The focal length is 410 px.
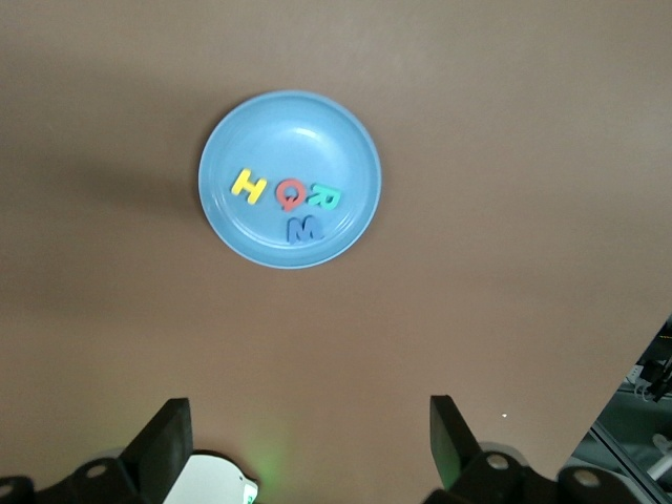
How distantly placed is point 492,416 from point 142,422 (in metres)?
0.554

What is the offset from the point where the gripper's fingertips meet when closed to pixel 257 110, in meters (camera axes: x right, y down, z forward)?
(-0.072, -0.206, 0.251)

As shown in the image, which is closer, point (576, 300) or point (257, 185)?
point (257, 185)

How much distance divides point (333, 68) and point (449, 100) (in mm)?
135

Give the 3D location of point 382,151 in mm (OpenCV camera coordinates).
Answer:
(51, -117, 465)

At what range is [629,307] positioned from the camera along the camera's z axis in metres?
0.627

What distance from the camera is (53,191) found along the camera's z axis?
428mm

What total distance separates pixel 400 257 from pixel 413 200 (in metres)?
0.078

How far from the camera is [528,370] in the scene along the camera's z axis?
65.1 cm

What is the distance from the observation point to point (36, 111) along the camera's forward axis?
1.297 feet

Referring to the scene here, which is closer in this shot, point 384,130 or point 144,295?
point 384,130

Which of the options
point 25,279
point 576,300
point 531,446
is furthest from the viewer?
point 531,446

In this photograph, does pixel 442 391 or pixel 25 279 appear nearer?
pixel 25 279

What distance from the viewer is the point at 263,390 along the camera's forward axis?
23.03 inches

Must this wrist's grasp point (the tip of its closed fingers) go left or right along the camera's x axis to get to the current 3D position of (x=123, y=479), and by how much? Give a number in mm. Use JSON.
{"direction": "left", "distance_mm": 42}

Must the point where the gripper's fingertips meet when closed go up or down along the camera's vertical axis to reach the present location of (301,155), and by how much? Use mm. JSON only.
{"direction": "up", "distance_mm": 168}

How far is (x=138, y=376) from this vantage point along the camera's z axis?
542 millimetres

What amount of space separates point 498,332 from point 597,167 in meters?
0.262

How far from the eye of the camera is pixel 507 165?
0.496 metres

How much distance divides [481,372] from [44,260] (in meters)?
0.612

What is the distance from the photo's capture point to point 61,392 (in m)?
0.534

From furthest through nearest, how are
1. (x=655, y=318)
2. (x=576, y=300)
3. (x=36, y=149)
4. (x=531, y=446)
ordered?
(x=531, y=446) → (x=655, y=318) → (x=576, y=300) → (x=36, y=149)

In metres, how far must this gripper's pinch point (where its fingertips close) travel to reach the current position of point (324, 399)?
0.474

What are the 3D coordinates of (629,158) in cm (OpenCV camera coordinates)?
(37.4, -12.3, 51.7)

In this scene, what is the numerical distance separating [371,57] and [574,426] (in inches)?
28.49

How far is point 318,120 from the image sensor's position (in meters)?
0.435

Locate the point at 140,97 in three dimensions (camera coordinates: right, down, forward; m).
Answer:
(-0.199, -0.157, 0.404)
